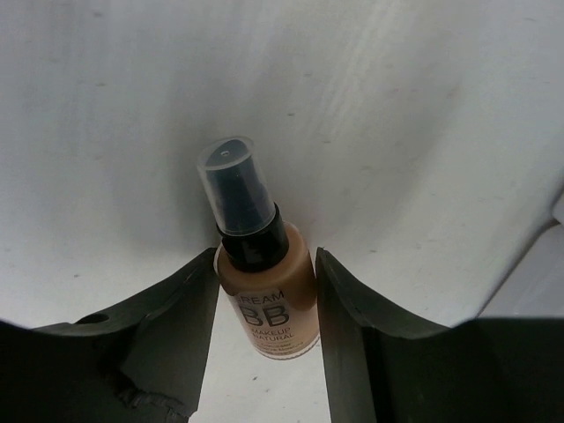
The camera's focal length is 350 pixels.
The front-to-back separation from the surface at column 493, row 382 back to the beige dark-capped bottle near column 264, row 273 is 8.9 centimeters.
Seen from the camera, the surface at column 92, row 116 lies at a depth of 10.9 centimeters.
From the viewpoint of this photo, the surface at column 321, row 86 is 11.3 centimeters away.
The surface at column 365, row 56 sits 10.9 centimeters from the camera.
Seen from the camera, the surface at column 129, row 185 lies at a depth of 12.7 centimeters.
Seen from the camera, the surface at column 196, row 349 lies at a depth of 10.8 centimeters.
The depth of the surface at column 273, row 385 is 24.2 centimeters.
The surface at column 365, row 56 and the surface at column 129, row 185 sit about 9.3 centimeters from each other.
